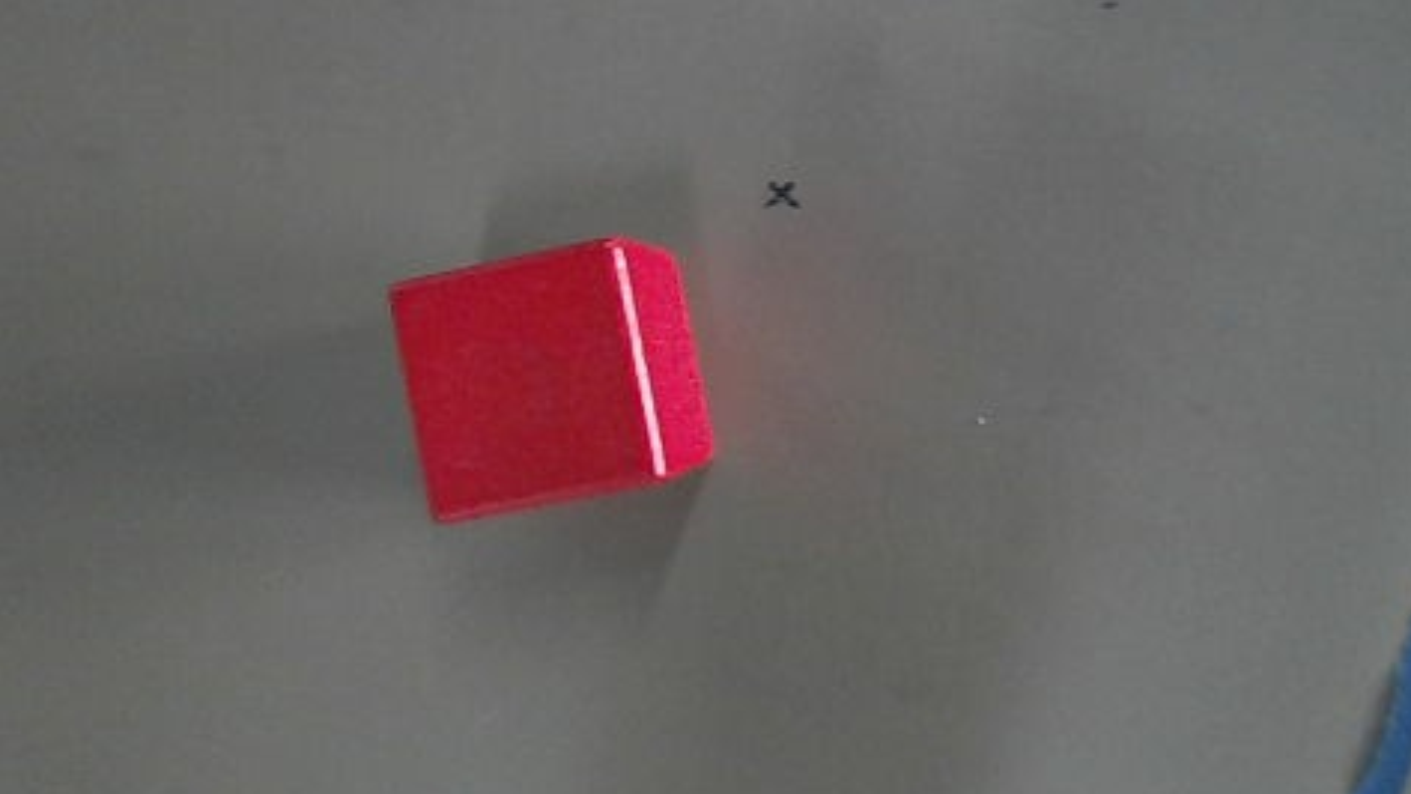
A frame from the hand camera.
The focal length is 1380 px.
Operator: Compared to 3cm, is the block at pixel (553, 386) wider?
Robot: Yes.
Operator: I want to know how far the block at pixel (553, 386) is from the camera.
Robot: It's 27.0cm away.
